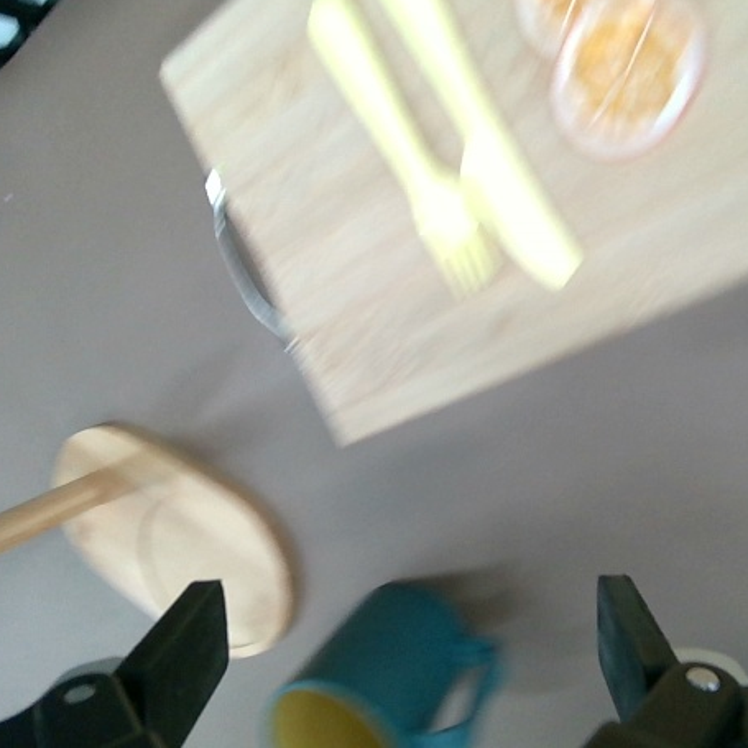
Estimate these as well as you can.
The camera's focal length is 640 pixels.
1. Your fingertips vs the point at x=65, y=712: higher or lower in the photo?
higher
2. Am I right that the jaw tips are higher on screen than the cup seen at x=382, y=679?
yep
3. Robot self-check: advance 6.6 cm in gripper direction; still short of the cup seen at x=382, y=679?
yep
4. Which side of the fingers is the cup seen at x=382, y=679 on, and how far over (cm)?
2.4 to the left
